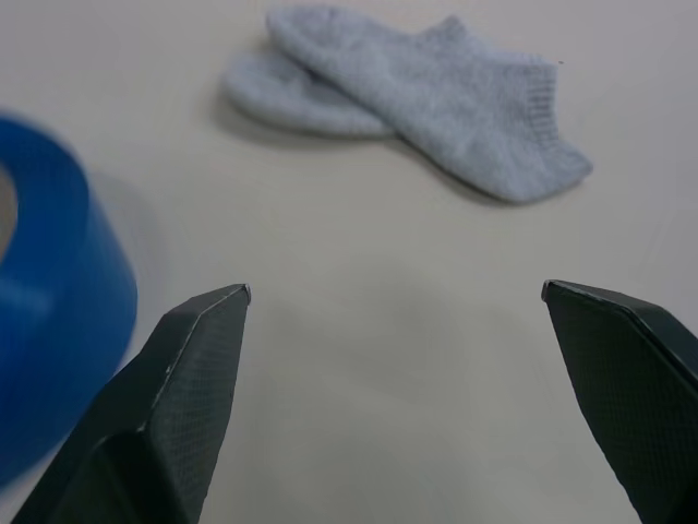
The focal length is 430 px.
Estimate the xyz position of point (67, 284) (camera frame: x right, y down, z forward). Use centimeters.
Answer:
(-7.9, 0.7, 11.9)

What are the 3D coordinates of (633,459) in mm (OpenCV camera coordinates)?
(46, 32, 68)

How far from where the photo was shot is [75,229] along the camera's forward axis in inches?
4.81

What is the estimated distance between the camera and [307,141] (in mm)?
207

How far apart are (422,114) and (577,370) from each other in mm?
165

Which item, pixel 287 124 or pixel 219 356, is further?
pixel 287 124

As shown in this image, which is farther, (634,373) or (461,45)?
(461,45)

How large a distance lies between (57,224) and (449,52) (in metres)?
0.242

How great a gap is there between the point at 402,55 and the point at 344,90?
0.218 feet

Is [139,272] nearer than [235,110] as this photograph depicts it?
Yes

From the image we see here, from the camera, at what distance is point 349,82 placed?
0.721 ft

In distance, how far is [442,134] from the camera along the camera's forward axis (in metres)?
0.209

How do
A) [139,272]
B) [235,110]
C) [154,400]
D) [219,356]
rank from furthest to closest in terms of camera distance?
[235,110]
[139,272]
[219,356]
[154,400]

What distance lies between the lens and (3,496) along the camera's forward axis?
4.44 inches

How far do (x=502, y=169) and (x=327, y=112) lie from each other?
0.295ft

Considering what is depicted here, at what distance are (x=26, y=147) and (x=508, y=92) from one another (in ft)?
0.739

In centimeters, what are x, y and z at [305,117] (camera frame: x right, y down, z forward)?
(-2.1, -7.0, 21.0)

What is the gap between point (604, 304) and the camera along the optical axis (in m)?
0.078

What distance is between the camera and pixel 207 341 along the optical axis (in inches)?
2.88

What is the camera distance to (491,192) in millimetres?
190

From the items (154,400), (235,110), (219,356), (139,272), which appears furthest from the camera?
(235,110)

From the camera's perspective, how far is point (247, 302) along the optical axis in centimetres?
9.9

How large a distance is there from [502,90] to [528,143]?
0.043 m
